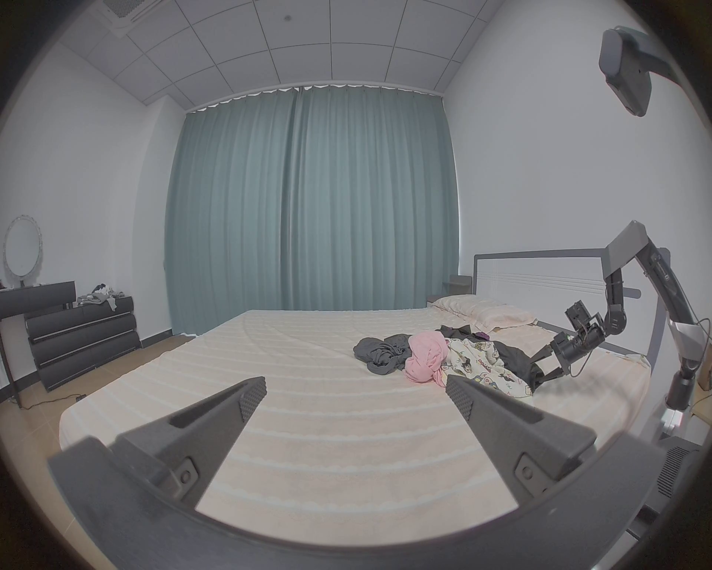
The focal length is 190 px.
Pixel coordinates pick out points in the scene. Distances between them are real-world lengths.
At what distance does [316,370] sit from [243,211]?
5.908ft

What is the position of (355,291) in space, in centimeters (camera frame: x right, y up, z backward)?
(0.5, -6.2, -183.0)

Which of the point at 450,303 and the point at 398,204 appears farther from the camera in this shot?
the point at 398,204

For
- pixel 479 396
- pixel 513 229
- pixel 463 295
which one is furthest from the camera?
pixel 463 295

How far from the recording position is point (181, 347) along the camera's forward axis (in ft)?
2.233

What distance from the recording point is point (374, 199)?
5.776 feet

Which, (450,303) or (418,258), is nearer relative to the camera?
(450,303)

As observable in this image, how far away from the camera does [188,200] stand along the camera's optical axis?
1.648 meters

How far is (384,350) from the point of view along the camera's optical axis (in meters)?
0.642

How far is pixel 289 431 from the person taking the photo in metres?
0.341

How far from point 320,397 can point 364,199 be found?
1713 millimetres

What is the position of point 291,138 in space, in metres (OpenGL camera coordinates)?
(-0.662, 1.530, -1.653)

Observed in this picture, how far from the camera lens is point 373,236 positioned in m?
1.795

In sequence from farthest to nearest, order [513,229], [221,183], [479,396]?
[221,183] > [513,229] > [479,396]

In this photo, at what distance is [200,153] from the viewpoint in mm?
1587

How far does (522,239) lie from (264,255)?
215.2 cm

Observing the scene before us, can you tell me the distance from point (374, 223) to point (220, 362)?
1.626m

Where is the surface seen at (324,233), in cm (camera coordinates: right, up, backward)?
(-28.5, 47.6, -176.4)

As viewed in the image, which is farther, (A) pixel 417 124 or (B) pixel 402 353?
(A) pixel 417 124

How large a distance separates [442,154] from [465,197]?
1.898 feet

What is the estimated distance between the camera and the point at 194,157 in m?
1.587

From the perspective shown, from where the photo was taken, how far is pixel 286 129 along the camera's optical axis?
1.629 meters

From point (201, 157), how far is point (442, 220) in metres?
2.814
